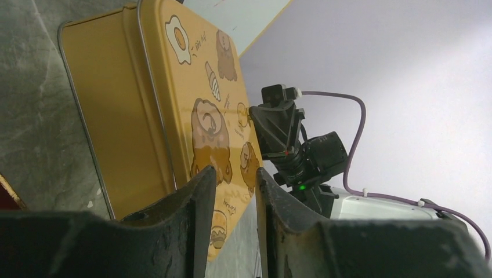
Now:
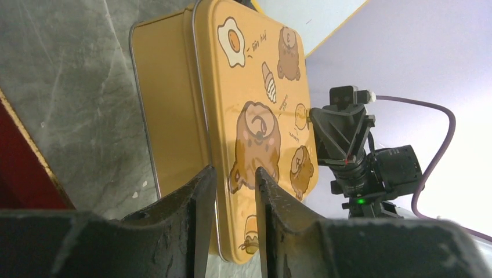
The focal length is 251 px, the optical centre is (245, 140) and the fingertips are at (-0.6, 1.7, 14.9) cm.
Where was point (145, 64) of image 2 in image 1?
[79, 66]
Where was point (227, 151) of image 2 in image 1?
[186, 147]
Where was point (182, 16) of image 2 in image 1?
[121, 14]
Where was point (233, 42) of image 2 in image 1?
[179, 40]
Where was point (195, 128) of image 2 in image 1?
[146, 129]
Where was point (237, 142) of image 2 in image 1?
[193, 139]
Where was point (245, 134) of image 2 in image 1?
[199, 131]
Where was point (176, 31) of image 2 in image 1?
[116, 29]
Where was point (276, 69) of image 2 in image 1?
[217, 69]
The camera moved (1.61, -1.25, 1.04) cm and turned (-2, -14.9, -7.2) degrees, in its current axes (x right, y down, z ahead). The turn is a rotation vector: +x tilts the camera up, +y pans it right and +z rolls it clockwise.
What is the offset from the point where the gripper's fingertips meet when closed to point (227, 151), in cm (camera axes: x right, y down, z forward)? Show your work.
Same point in image 1: (186, 147)
Lens distortion: small
Corrected for the turn = (186, 147) rotated by (2, 14.9, 7.2) degrees = (252, 135)
Shift in x = 252 - 227 = 25 px
Pixels from centre = 252 - 245 = 7 px
Depth = (focal length * move right - pixels from centre * move ahead) / shift = (251 * 1.61 - 7 * 1.04) / 25 = (404.11 - 7.28) / 25 = 396.83 / 25 = 15.9 cm
Right of the camera = (x - centre x) * depth / focal length = (227 - 245) * 15.9 / 251 = -1.1 cm
Down from the camera = (y - centre y) * depth / focal length = (151 - 140) * 15.9 / 251 = 0.7 cm
From the fingertips = (right, down, depth) - fingertips = (-1.1, 0.7, 15.9) - (-0.6, 1.7, 14.9) = (-0.5, -1.0, 1.0) cm
If I closed now, would that point be between the fingertips? maybe
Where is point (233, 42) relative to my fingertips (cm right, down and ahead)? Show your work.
Same point in image 1: (179, 40)
Lens distortion: small
Corrected for the turn = (179, 40) rotated by (2, 14.9, 7.2) degrees = (258, 29)
Shift in x = 258 - 233 = 25 px
Pixels from centre = 258 - 245 = 13 px
Depth = (focal length * move right - pixels from centre * move ahead) / shift = (251 * 1.61 - 13 * 1.04) / 25 = (404.11 - 13.52) / 25 = 390.59 / 25 = 15.6 cm
Right of the camera = (x - centre x) * depth / focal length = (233 - 245) * 15.6 / 251 = -0.7 cm
Down from the camera = (y - centre y) * depth / focal length = (42 - 140) * 15.6 / 251 = -6.1 cm
From the fingertips = (right, down, depth) - fingertips = (-0.7, -6.1, 15.6) - (-0.6, 1.7, 14.9) = (-0.1, -7.8, 0.7) cm
If I closed now, would that point be between the fingertips? no
